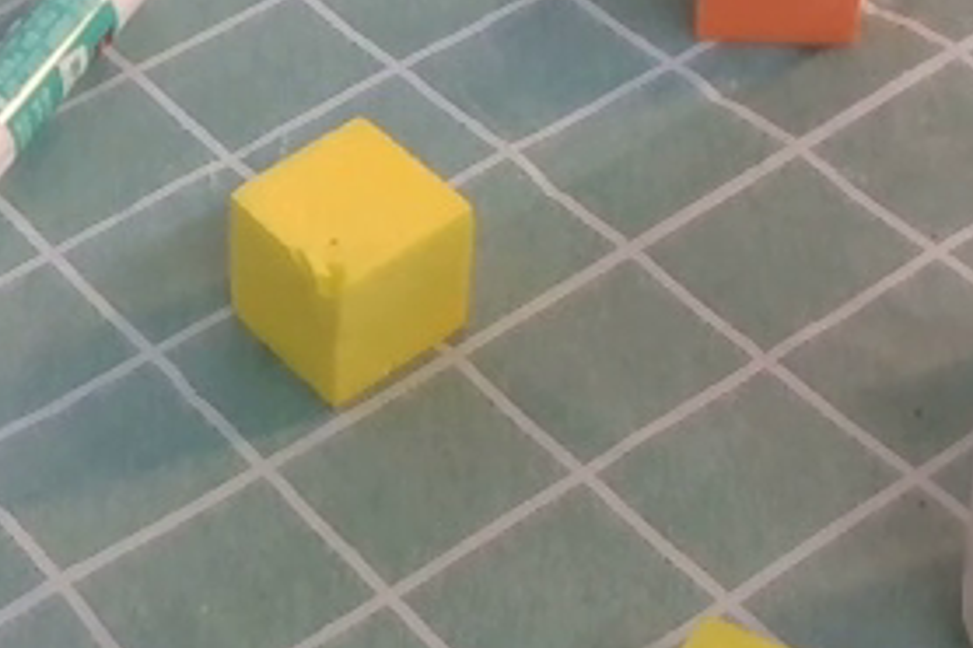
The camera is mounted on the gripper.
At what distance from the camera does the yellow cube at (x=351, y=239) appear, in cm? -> 40.8 centimeters
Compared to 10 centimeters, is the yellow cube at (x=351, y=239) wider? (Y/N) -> N
